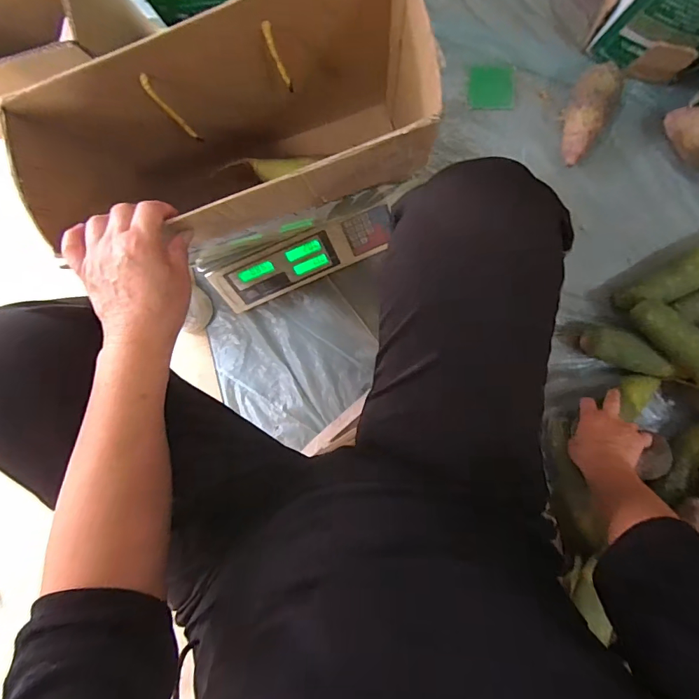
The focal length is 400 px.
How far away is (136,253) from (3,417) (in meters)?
0.169

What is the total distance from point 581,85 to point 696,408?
0.544 metres

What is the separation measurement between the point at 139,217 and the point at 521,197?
0.978 feet

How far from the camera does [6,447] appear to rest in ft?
1.073

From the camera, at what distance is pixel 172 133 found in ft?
1.475

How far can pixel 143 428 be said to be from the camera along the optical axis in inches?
12.02

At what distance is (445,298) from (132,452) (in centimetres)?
26.6

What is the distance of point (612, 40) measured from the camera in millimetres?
567

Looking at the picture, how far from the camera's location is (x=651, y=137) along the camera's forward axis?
63.3 cm

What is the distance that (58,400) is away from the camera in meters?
0.354

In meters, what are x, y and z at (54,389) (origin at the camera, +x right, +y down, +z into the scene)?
(-0.255, 0.033, 0.354)

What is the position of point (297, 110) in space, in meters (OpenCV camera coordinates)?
(-0.071, -0.322, 0.521)

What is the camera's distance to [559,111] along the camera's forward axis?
0.633 m

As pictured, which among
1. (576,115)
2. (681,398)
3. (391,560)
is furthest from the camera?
(681,398)

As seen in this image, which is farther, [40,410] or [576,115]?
[576,115]

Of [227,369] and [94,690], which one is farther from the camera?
[227,369]

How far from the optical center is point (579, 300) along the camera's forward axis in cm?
67.5

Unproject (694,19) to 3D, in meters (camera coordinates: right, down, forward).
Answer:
(0.435, -0.418, 0.479)

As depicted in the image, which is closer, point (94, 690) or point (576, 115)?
point (94, 690)

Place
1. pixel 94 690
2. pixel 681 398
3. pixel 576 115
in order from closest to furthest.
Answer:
1. pixel 94 690
2. pixel 576 115
3. pixel 681 398

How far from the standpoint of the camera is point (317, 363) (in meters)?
0.738

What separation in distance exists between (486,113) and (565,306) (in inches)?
13.79

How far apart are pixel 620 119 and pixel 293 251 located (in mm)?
569
